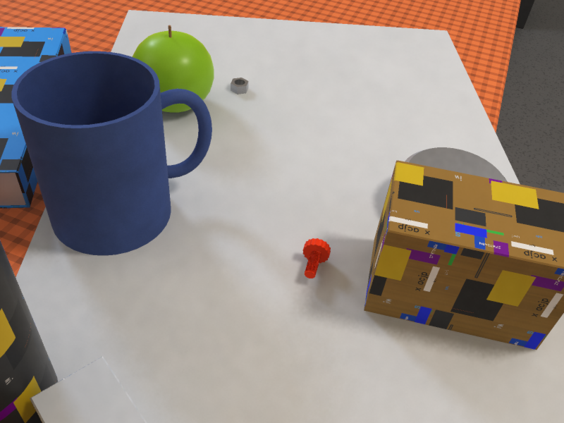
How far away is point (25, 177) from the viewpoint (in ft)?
1.341

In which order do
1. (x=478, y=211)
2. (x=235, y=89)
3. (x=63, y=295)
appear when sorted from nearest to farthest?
(x=478, y=211) < (x=63, y=295) < (x=235, y=89)

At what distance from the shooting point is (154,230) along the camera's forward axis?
0.400 m

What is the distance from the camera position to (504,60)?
2.097 ft

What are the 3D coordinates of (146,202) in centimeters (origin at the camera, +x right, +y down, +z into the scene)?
(-9.2, -0.6, 37.6)

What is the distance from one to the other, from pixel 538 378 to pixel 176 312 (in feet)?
0.759

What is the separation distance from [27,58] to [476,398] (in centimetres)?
45.9

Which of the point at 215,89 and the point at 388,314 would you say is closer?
the point at 388,314

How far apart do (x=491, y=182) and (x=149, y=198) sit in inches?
8.84

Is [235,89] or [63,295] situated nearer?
[63,295]

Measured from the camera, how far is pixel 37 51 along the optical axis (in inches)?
20.08

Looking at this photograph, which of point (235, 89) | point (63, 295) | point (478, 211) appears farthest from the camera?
point (235, 89)

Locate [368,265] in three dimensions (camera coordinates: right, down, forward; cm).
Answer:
(6.2, 3.9, 40.1)

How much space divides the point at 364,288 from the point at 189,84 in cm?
23.2

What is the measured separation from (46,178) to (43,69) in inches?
2.85

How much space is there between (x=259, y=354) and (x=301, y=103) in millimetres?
281

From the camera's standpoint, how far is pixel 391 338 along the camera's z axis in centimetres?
35.8

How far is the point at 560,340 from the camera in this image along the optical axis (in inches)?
14.43

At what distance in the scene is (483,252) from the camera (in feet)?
1.023

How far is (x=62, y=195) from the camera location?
35.3 cm

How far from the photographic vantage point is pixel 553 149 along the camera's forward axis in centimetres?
168.6

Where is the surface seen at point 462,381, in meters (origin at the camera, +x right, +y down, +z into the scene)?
(0.110, 0.104, 0.340)
